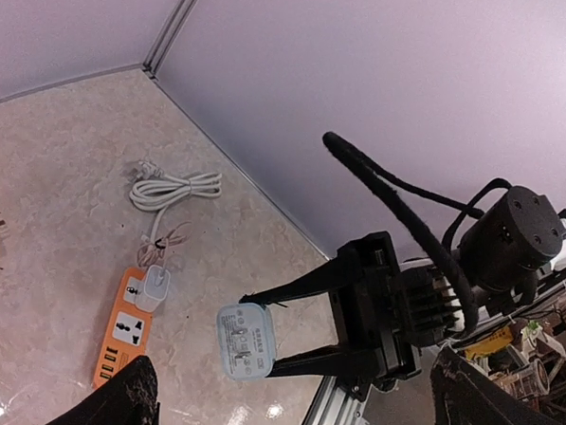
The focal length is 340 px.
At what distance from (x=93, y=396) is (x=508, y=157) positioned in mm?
671

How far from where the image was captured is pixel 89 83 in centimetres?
55.2

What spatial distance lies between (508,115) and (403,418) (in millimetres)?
608

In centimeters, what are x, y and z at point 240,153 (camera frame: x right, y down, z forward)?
(-9.8, -13.6, 76.1)

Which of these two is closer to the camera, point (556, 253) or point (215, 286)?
point (556, 253)

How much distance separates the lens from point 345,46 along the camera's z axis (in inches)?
22.16

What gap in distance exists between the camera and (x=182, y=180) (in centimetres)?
53.8

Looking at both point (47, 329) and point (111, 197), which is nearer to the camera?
point (47, 329)

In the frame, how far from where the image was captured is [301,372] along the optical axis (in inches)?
7.46

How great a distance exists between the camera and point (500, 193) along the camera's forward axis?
1.821 ft

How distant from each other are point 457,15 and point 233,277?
587mm

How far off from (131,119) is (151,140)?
63mm

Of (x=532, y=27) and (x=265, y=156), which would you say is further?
(x=265, y=156)

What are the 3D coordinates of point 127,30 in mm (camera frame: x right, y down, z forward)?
(-324, -374, 573)

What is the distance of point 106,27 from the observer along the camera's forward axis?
51.6 cm

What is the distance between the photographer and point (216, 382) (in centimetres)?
40.0

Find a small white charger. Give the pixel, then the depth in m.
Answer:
[155,288], 0.354 m

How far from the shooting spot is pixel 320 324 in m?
0.576
